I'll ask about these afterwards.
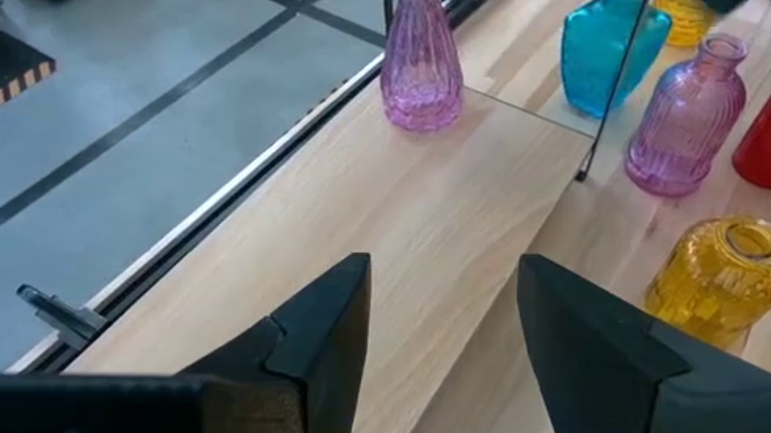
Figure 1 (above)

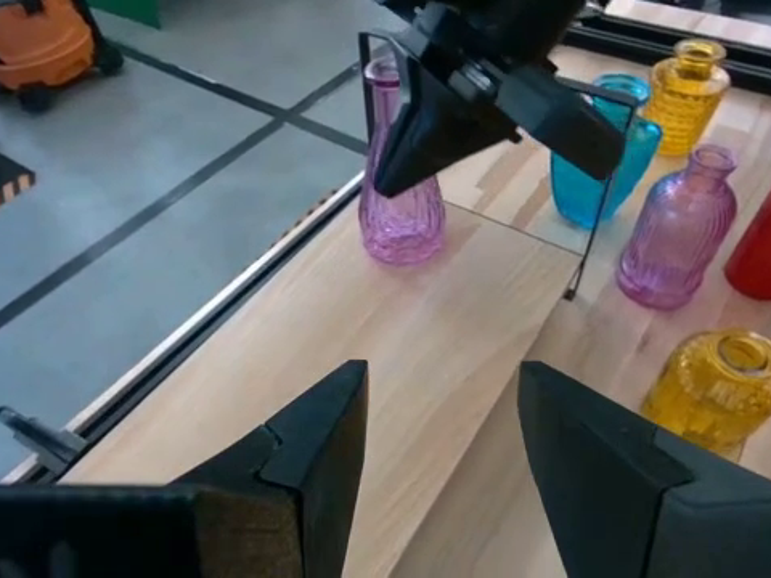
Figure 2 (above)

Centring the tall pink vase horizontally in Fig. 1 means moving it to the left.
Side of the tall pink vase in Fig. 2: right.
